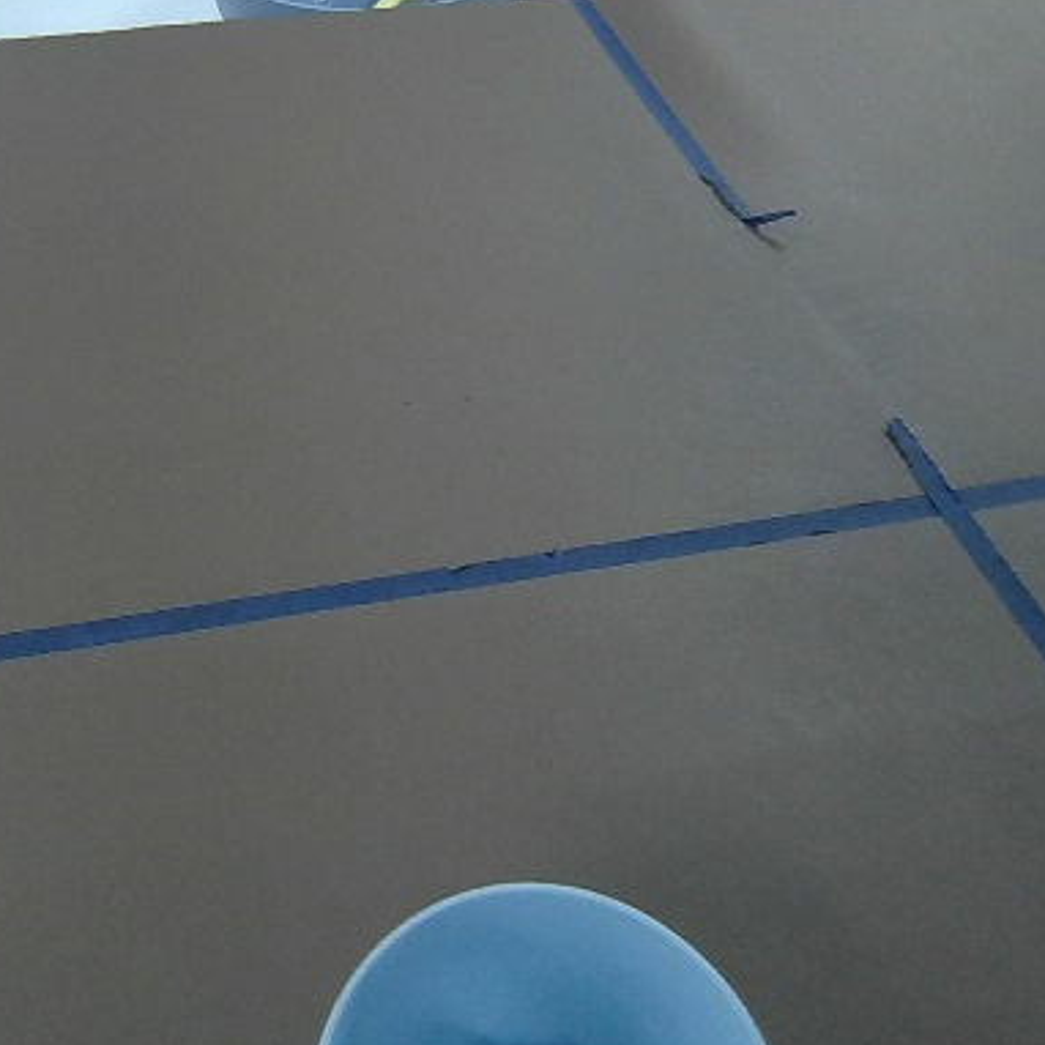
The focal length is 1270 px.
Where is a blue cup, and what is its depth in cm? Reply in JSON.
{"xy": [518, 991], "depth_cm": 24.2}
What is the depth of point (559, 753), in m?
0.347
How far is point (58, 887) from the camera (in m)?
0.318
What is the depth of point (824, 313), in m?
0.493
